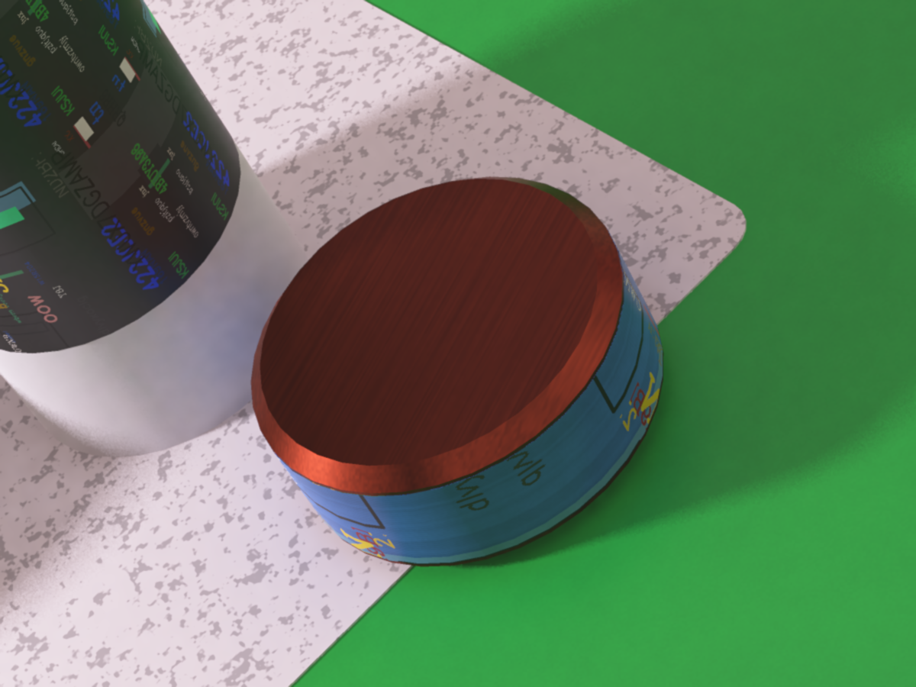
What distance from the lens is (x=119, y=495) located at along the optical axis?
2.007 ft

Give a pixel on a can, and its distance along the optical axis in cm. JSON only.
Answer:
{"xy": [459, 371], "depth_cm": 54.5}

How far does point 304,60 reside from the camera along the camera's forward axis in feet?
2.25

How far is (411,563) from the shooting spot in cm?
55.8

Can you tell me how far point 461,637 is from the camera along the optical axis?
0.55 m

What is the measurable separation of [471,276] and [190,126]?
7.3 centimetres

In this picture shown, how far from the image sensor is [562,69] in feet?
2.12

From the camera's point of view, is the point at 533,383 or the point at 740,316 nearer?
the point at 533,383

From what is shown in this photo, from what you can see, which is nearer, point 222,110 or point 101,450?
point 101,450

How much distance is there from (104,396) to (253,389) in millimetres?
48

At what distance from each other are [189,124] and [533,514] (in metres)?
0.12

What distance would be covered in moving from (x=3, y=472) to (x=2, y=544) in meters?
0.02

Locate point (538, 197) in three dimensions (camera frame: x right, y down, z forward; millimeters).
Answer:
(17, -31, 569)

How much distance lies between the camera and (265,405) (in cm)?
56.1

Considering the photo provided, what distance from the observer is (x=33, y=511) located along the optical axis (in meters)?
0.62

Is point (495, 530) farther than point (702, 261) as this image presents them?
No

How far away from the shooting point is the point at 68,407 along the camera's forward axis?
1.993 feet

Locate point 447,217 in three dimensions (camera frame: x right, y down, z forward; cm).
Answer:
(-0.2, -2.7, 57.6)
